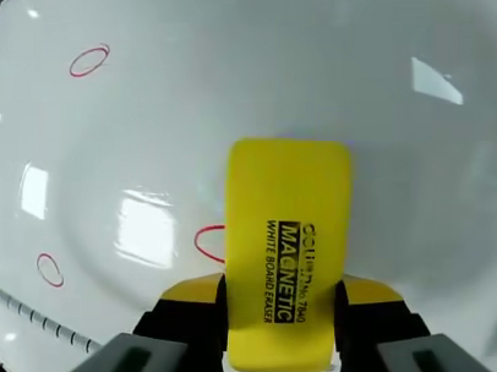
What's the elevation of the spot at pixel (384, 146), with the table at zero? 0 millimetres
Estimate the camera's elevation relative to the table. 125 millimetres
